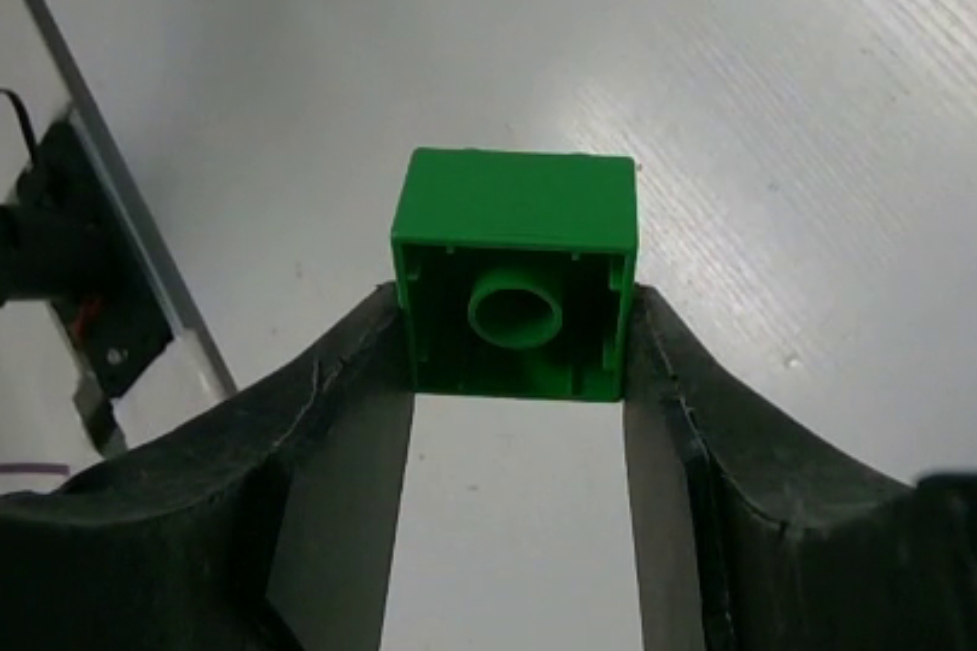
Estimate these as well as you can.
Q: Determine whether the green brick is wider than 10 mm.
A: Yes.
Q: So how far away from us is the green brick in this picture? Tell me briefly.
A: The camera sees the green brick at a depth of 124 mm.
